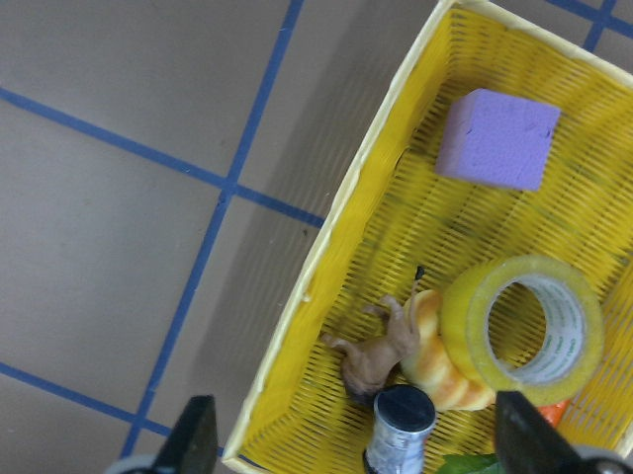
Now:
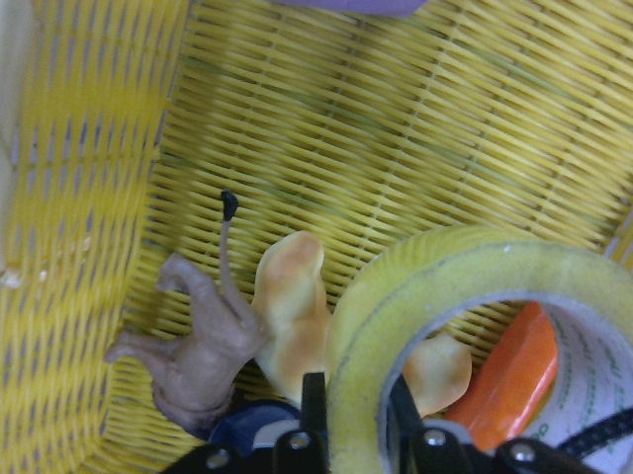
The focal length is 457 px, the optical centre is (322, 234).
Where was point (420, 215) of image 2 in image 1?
hidden
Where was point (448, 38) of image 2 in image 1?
[519, 198]
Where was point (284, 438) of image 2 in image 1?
on the gripper
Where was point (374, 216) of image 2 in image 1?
hidden
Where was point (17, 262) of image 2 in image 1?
[317, 289]
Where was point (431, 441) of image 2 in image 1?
on the gripper
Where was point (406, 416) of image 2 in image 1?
on the gripper
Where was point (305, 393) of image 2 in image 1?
on the gripper
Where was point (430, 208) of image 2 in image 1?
hidden
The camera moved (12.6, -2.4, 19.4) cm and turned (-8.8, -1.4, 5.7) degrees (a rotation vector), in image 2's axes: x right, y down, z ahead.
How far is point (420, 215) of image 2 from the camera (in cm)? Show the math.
Same point in image 1: hidden, so can't triangulate
Estimated depth ≈ 23.5 cm
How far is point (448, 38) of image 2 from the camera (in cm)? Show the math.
Same point in image 1: (519, 198)
Lens distortion: small
Without the rotation = (519, 198) rotated by (8.8, 1.4, -5.7) degrees = (530, 104)
Shift in x = 530 - 448 = 82 px
Pixels from centre = 530 - 322 = 208 px
Depth = (focal length × move right - pixels from centre × move ahead) / shift = (457 × 12.6 - 208 × 19.4) / 82 = (5758.2 - 4035.2) / 82 = 1723 / 82 = 21.0 cm
